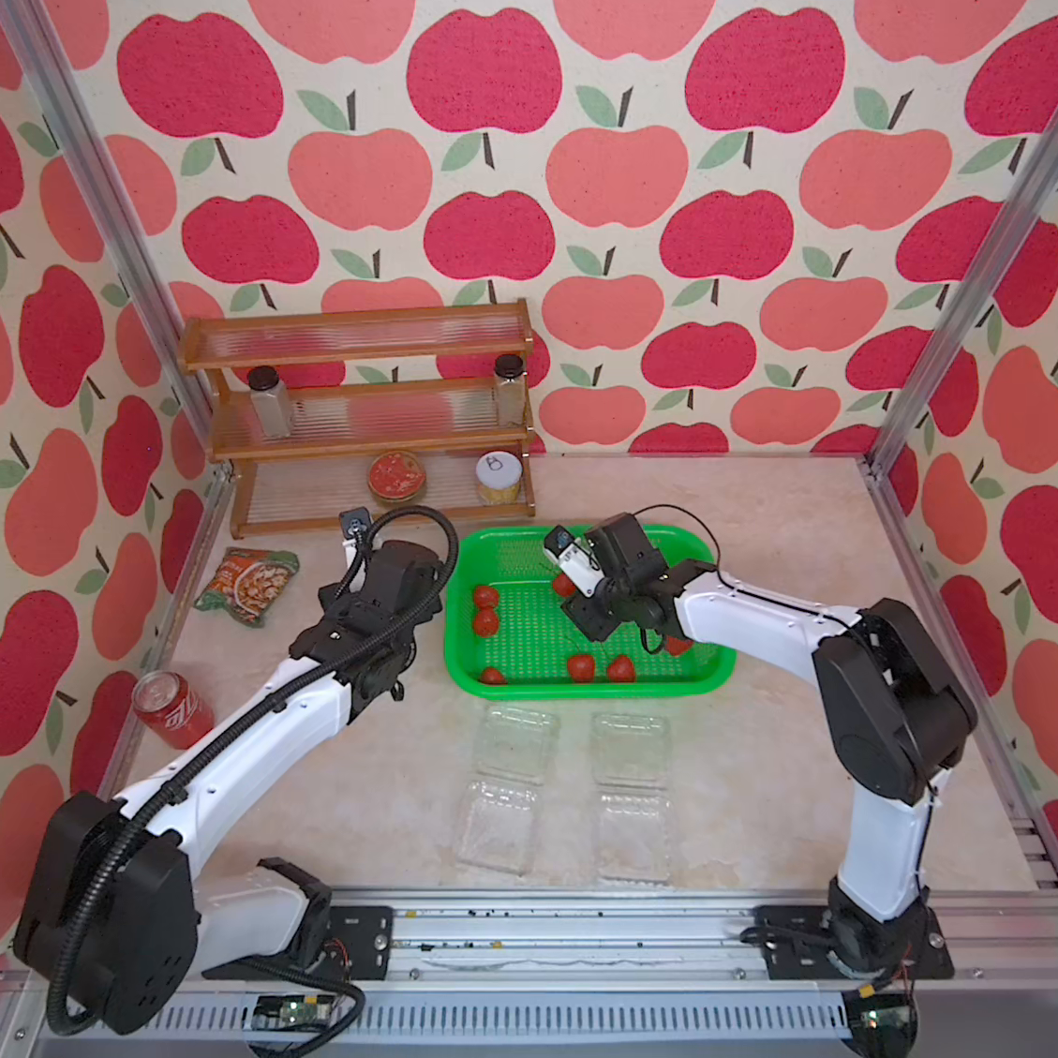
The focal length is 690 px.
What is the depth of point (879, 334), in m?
1.078
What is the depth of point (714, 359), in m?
1.126
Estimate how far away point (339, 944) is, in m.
0.748
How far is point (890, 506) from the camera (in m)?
1.227
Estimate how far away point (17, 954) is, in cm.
42.9
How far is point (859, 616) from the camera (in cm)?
55.0
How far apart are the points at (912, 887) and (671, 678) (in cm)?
37.9
